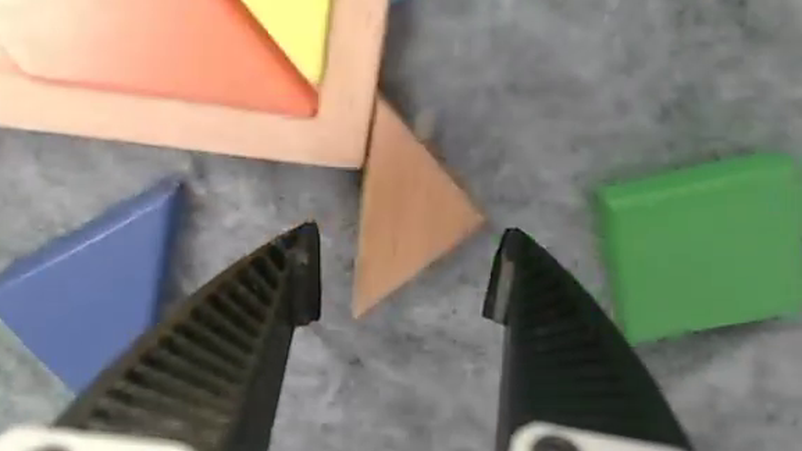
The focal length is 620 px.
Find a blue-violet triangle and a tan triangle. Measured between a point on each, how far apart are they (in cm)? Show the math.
Blue-violet triangle: pixel (93, 279), depth ≈ 12.2 cm
Tan triangle: pixel (407, 209), depth ≈ 11.9 cm
Offset in the image plane ≈ 6.2 cm
Depth offset = 12.2 − 11.9 = 0.3 cm
Total distance = √(offset in the image plane² + depth offset²) = √(6.2² + 0.3²) = 6.2 cm
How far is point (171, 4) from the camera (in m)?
0.102
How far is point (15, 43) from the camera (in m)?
0.105
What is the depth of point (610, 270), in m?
0.129
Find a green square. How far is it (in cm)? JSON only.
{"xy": [706, 244], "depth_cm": 12.2}
